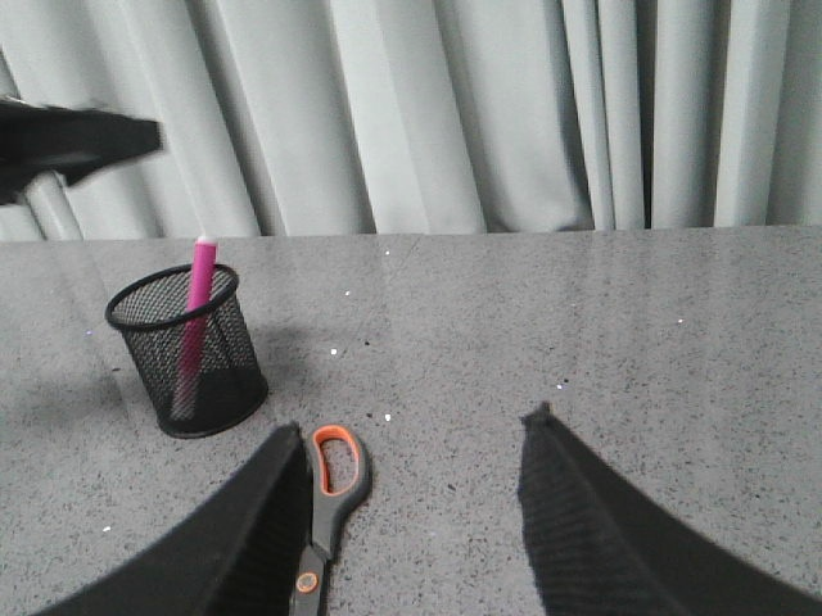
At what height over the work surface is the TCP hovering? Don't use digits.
one hundred ninety-one millimetres
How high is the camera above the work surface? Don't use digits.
two hundred seventy-four millimetres
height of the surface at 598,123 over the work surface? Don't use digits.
one hundred one millimetres
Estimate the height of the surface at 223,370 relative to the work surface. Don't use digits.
forty millimetres
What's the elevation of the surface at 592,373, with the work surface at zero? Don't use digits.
zero millimetres
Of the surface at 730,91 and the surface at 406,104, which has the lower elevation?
the surface at 730,91
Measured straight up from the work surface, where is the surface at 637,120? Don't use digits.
one hundred millimetres
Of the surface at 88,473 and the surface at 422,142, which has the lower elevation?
the surface at 88,473
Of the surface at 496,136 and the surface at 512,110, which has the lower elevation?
the surface at 496,136
